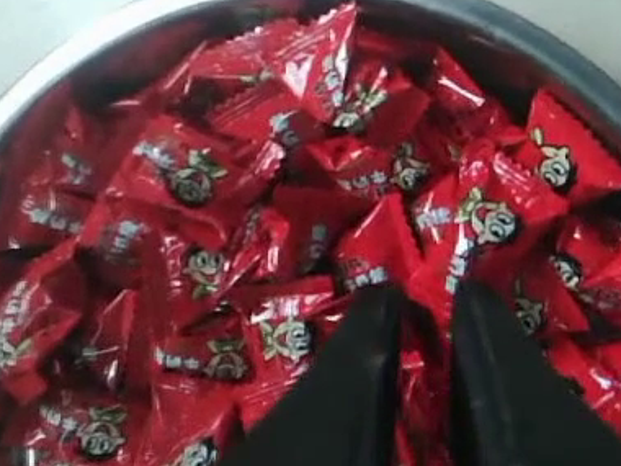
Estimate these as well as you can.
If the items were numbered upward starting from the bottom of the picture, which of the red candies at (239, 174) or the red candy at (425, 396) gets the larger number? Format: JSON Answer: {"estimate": "the red candies"}
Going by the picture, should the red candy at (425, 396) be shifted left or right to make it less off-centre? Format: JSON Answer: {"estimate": "left"}
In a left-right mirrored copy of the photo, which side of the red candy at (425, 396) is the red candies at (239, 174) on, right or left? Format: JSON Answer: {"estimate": "right"}
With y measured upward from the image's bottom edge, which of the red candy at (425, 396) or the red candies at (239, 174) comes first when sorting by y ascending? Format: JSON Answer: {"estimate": "the red candy"}
